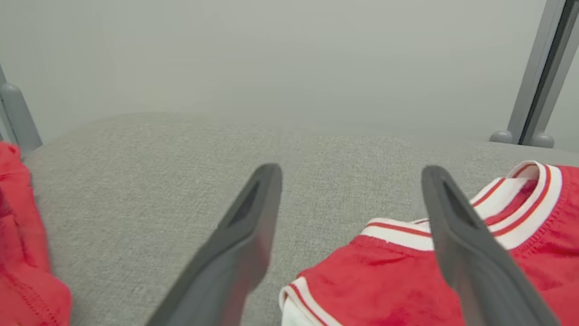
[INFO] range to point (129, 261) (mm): 255
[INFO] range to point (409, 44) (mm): 603
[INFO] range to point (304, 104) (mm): 720
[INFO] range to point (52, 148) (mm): 410
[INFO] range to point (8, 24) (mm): 805
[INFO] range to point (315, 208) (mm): 281
